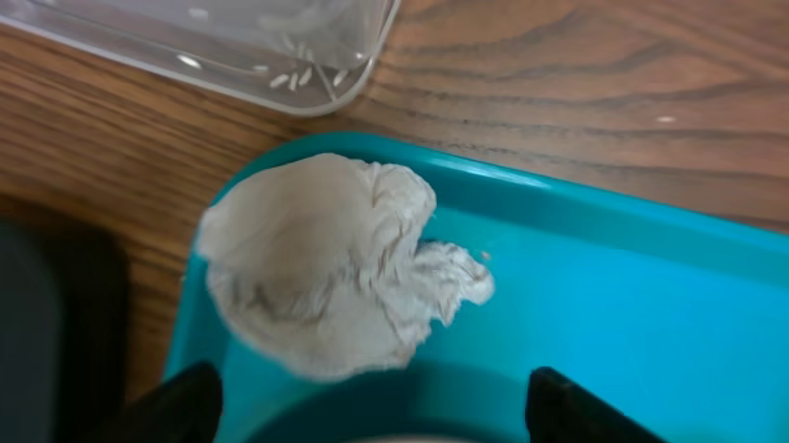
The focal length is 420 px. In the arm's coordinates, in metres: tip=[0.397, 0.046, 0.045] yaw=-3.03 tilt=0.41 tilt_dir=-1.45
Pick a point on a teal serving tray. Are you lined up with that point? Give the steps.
Teal serving tray: pixel (638, 303)
Going straight down, the gripper lands at: (372, 361)
Gap right in the picture ~ 0.090 m
Gap up in the picture ~ 0.008 m
Picture right, in the arm's axes = (cos(yaw), sin(yaw)) = (cos(-3.03), sin(-3.03)) = (-0.994, -0.111)
Picture up, in the arm's axes = (-sin(yaw), cos(yaw)) = (0.111, -0.994)
Move = gap right * picture right + gap up * picture up = 0.090 * (-0.994, -0.111) + 0.008 * (0.111, -0.994) = (-0.089, -0.018) m
Goal = tip + move = (0.397, 0.046) + (-0.089, -0.018) = (0.308, 0.028) m
Length of the move = sqrt((-0.089)**2 + (-0.018)**2) = 0.091 m
Lined up (within 0.02 m)? 0.091 >= 0.02, so no
